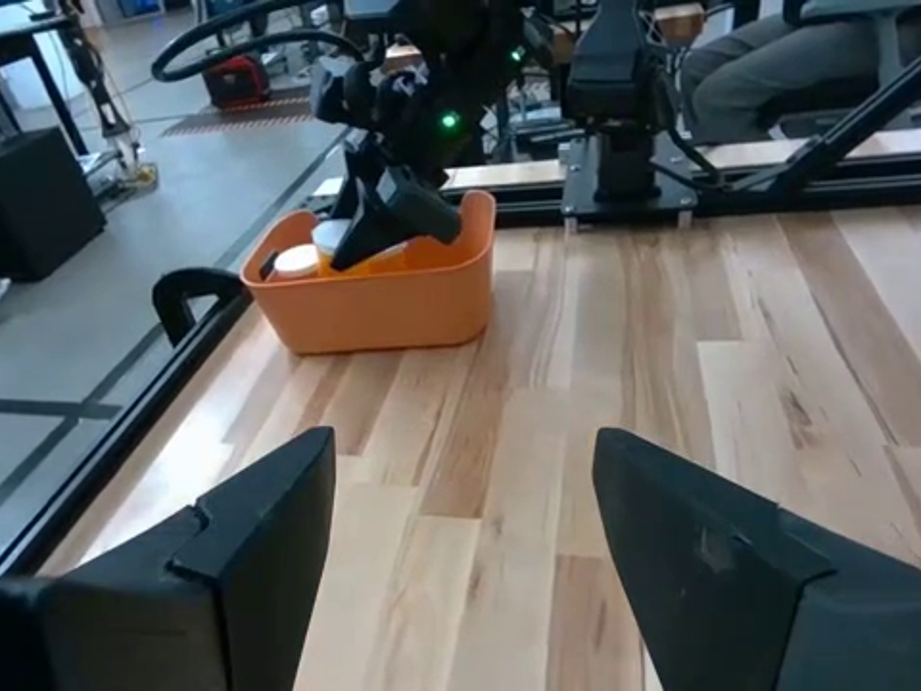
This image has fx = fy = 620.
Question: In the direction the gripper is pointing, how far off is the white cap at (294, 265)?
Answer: Around 0.414 m to go.

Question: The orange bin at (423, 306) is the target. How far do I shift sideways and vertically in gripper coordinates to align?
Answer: Go 0.010 m left and 0.073 m down.

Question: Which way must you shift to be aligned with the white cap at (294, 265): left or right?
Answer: Left, I think.

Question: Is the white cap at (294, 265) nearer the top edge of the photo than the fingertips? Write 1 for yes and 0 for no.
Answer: 1.

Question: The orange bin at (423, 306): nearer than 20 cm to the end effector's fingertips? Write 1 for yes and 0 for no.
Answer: 0

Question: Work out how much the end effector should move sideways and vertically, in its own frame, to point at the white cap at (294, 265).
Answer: The gripper should go 0.117 m left and 0.055 m down.

